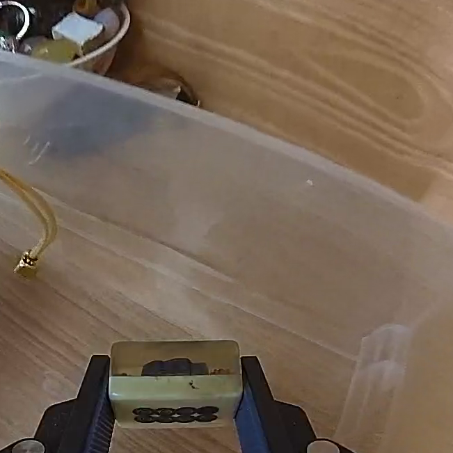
Does nudging the gold drawstring at pixel (46,233) toward the right edge of the picture mean closing in on the small green tile at pixel (174,383) sideways?
Yes.

To decrease the gap between the gold drawstring at pixel (46,233) and the small green tile at pixel (174,383) by moving only the gold drawstring at pixel (46,233), do I sweep it left or right in the image?
Right.

Taking the top-left corner as the origin, which would have the maximum y pixel coordinate, the gold drawstring at pixel (46,233) or the small green tile at pixel (174,383)?
The small green tile.

If the true camera distance of the small green tile at pixel (174,383) were mistakenly recorded as the distance of the gold drawstring at pixel (46,233), would the recorded value for the gold drawstring at pixel (46,233) be too low or too high?
Too low.

Scanning the photo from top to bottom, do you reach the gold drawstring at pixel (46,233) after the small green tile at pixel (174,383)?
No.

